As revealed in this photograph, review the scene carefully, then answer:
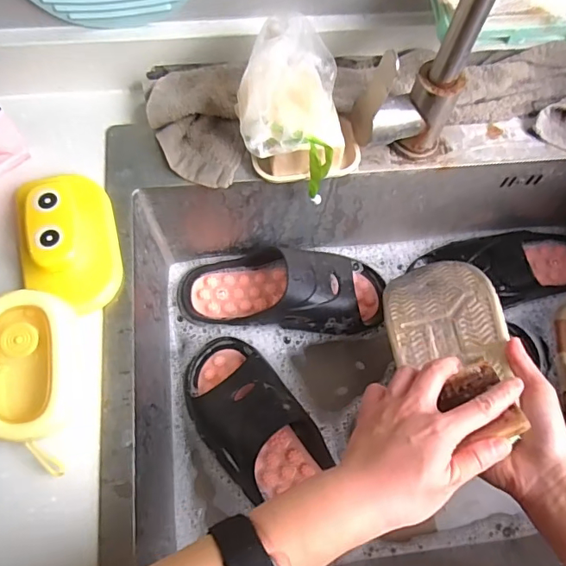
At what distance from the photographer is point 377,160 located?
1.545 ft

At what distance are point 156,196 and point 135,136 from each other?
62mm

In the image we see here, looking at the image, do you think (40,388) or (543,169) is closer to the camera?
(40,388)

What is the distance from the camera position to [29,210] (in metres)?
0.383

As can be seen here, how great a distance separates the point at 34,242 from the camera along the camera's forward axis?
0.371 meters

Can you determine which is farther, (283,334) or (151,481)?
(283,334)

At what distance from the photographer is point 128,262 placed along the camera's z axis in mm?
418

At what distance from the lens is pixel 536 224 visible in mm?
617

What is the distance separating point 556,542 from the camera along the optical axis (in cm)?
31.3

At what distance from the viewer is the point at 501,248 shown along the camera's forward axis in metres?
0.552

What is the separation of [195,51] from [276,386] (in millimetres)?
340

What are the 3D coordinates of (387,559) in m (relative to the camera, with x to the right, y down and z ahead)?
(0.102, 0.270, 0.463)

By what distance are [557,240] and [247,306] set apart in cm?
40.1

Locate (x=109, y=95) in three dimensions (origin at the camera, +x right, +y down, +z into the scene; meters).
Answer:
(-0.175, -0.189, 0.488)

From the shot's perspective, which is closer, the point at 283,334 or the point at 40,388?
the point at 40,388

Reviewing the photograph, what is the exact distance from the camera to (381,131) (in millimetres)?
420

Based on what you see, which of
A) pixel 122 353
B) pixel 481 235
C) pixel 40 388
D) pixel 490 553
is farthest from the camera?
pixel 481 235

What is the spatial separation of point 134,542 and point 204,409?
0.172m

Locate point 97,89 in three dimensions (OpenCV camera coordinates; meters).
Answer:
(-0.187, -0.195, 0.487)

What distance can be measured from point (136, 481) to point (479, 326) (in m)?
0.311

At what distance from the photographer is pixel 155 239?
1.650 ft

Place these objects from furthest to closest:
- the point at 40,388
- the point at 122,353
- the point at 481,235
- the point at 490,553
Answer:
the point at 481,235 > the point at 490,553 > the point at 122,353 > the point at 40,388
